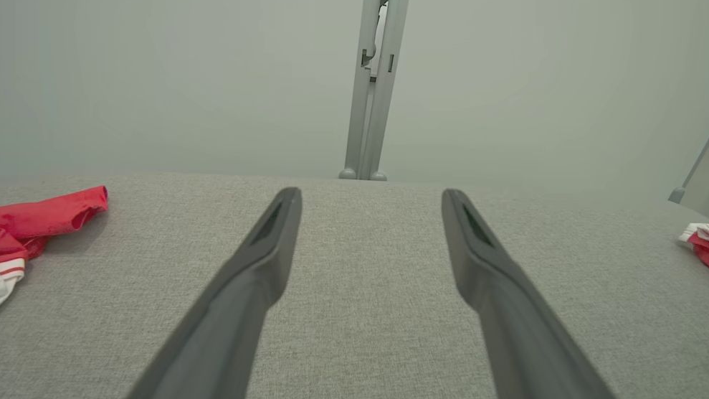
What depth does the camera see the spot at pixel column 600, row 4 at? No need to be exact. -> roughly 69cm
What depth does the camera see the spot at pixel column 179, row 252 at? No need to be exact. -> roughly 30cm
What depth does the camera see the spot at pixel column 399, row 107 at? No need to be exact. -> roughly 74cm
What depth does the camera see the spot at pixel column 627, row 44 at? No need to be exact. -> roughly 74cm
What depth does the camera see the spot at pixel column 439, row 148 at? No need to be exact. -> roughly 80cm
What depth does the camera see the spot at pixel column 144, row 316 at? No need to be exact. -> roughly 24cm
